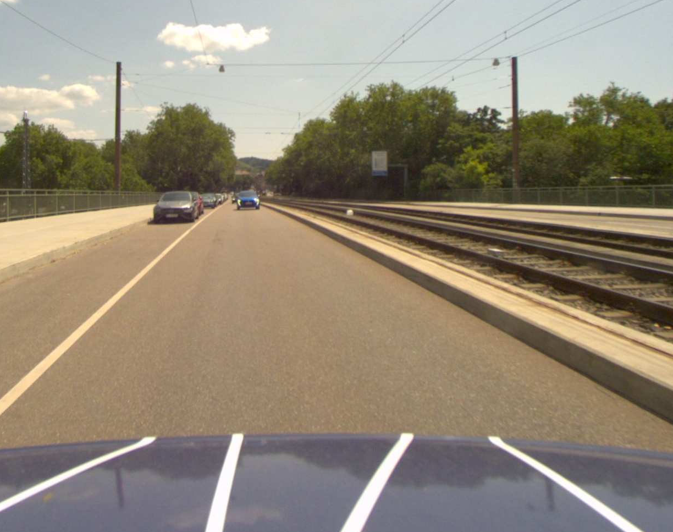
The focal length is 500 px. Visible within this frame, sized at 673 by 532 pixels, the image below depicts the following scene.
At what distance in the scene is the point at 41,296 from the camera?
23.7 feet

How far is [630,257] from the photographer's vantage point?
33.6ft

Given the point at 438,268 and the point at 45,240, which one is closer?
the point at 438,268

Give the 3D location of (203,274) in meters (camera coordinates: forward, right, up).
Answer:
(9.17, -2.52, -0.17)

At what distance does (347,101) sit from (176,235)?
53725mm

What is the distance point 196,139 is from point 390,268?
7196 centimetres

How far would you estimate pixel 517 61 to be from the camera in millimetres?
39757

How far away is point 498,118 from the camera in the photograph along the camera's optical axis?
66.0 meters

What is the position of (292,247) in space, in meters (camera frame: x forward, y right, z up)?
(13.64, -1.26, 0.51)

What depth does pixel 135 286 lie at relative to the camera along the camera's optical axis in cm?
800

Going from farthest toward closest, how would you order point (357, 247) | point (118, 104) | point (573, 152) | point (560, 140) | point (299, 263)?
point (560, 140)
point (573, 152)
point (118, 104)
point (357, 247)
point (299, 263)

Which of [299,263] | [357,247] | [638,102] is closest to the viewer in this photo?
[299,263]

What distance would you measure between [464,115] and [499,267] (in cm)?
6199

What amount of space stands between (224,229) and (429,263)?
10.4 meters

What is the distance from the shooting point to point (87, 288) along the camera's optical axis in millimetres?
7886

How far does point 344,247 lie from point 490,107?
6037cm

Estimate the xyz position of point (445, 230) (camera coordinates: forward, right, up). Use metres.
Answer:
(15.56, 3.00, 1.10)

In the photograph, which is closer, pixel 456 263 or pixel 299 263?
pixel 456 263

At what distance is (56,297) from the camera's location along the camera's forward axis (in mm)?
7251

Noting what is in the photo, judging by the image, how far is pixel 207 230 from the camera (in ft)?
60.2

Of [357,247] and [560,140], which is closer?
[357,247]

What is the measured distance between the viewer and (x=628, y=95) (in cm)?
5682

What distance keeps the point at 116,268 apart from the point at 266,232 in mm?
8456
